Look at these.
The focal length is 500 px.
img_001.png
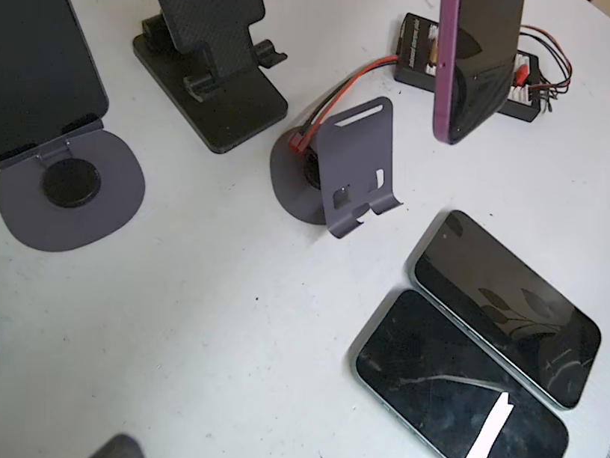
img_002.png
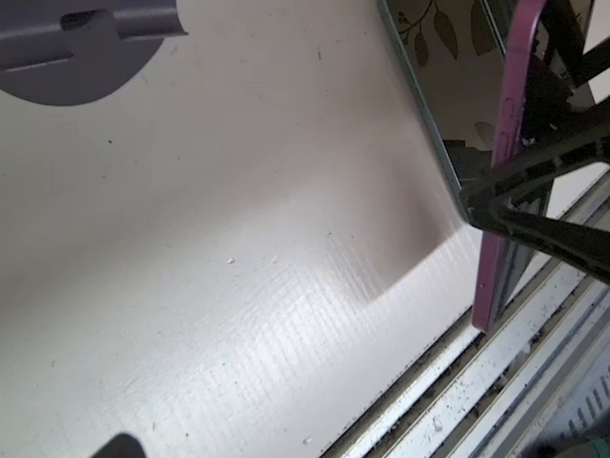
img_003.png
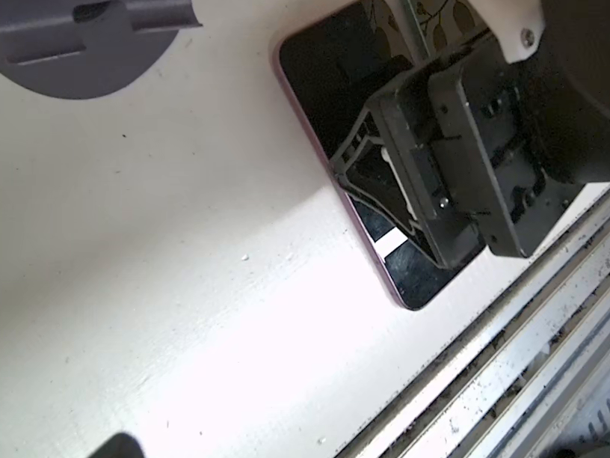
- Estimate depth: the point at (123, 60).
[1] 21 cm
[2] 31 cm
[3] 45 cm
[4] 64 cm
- [1]
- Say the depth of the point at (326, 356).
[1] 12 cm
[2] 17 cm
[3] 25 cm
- [3]
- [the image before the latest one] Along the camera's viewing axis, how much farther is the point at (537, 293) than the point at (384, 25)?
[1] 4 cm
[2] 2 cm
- [1]
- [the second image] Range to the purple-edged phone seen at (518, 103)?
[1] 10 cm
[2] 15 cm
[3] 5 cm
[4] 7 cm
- [2]
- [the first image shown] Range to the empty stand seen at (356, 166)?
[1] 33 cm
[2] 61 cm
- [1]
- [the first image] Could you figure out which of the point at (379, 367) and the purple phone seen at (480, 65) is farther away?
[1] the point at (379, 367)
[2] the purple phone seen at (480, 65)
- [1]
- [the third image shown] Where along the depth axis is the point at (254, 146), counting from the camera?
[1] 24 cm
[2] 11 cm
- [1]
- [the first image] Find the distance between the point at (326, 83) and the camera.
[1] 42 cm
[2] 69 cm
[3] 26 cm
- [1]
